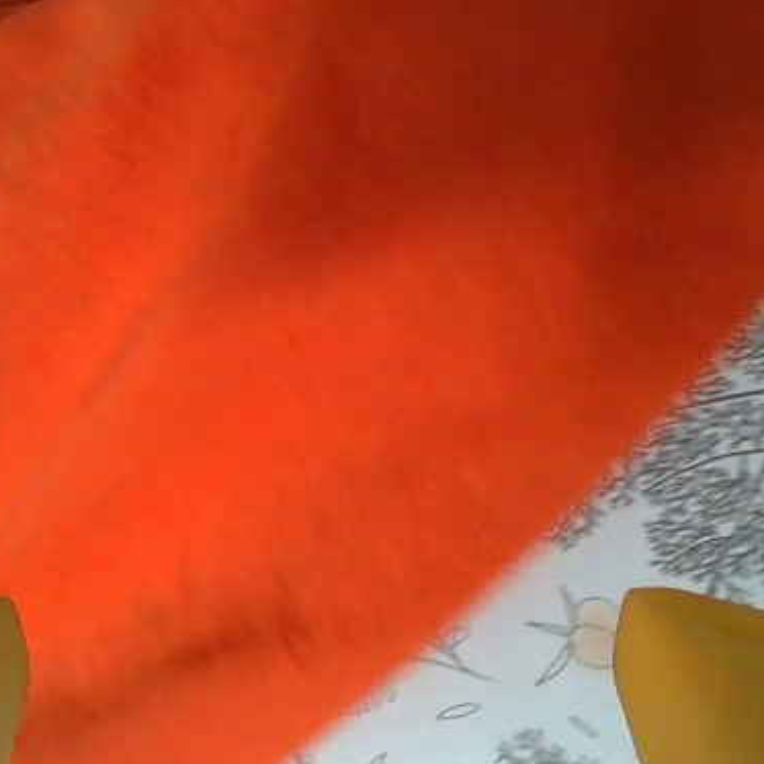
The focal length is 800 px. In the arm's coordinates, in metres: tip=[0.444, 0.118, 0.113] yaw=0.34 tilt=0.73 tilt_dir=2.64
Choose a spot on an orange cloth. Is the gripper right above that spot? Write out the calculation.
Orange cloth: at (197, 304)
Where the gripper would land: (531, 521)
Gap right in the image ≈ -0.066 m
Gap up in the image ≈ 0.048 m
Image right, in the arm's axes = (cos(yaw), sin(yaw)) = (cos(0.34), sin(0.34)) = (0.943, 0.333)
Image up, in the arm's axes = (-sin(yaw), cos(yaw)) = (-0.333, 0.943)
Move = gap right × image right + gap up × image up = -0.066 × (0.943, 0.333) + 0.048 × (-0.333, 0.943) = (-0.078, 0.023) m
Goal = tip + move = (0.444, 0.118) + (-0.078, 0.023) = (0.366, 0.141) m
Length of the move = √((-0.078)² + 0.023²) = 0.081 m
Lined up (within 0.02 m)? 0.081 ≥ 0.02, so no
